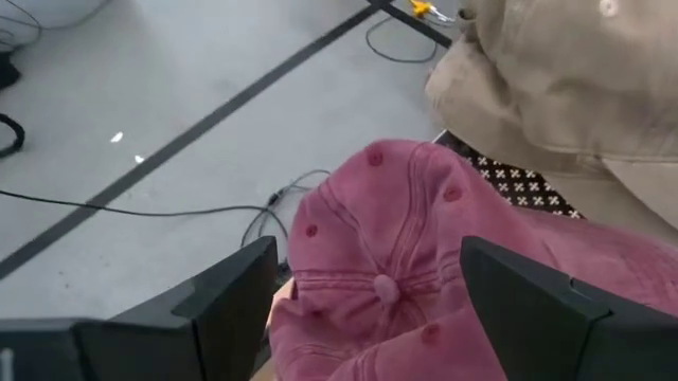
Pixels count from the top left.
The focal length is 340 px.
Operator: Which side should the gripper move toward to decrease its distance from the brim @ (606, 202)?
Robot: Right.
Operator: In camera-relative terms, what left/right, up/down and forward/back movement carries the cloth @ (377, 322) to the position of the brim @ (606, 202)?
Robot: 14.8 centimeters right, 6.8 centimeters up, 2.1 centimeters forward.
